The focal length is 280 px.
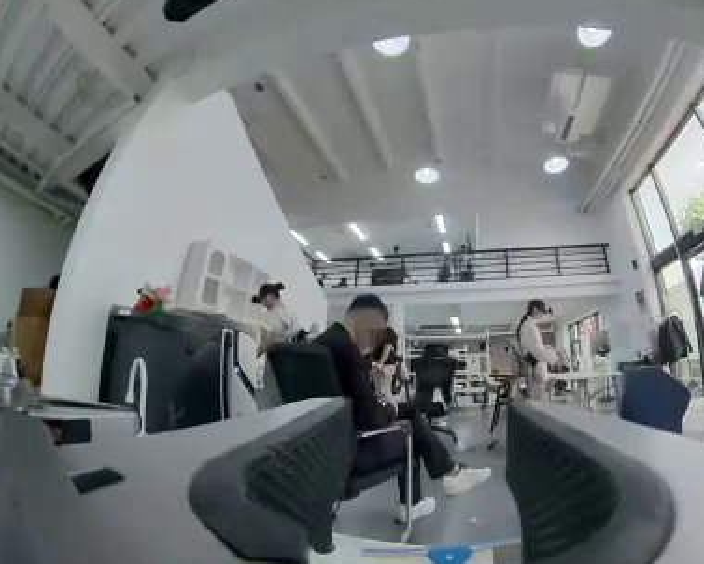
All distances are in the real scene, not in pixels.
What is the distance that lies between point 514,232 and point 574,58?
4050mm

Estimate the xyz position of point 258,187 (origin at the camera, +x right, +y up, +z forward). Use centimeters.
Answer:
(-124.0, 119.3, 359.9)

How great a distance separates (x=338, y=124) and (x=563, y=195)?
5.812 meters

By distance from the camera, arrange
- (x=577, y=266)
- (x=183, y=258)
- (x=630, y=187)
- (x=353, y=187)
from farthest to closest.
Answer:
(x=353, y=187) > (x=577, y=266) > (x=630, y=187) > (x=183, y=258)

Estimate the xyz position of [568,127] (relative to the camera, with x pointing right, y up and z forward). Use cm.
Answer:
(379.1, 281.7, 368.5)

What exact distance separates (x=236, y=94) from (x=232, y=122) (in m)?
2.962

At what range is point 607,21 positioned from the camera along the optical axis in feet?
2.127

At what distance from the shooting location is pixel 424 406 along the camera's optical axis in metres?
3.179

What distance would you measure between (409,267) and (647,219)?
5.645m

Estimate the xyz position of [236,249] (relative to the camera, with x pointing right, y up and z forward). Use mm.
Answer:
(-1336, 358, 3258)

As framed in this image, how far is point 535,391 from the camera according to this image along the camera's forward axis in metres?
2.410

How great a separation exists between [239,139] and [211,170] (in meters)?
0.655

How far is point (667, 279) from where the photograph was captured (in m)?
3.220

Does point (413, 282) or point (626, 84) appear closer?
point (626, 84)

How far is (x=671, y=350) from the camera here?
8.836 ft

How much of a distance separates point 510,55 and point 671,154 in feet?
11.573

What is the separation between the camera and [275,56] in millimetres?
1301

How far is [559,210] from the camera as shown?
5.678 m

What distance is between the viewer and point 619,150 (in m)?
3.541

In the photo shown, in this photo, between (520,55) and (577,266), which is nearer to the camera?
(520,55)

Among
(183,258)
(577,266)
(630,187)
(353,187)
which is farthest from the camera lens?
(353,187)

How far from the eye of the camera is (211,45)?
1403 mm

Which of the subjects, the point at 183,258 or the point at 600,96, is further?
the point at 600,96
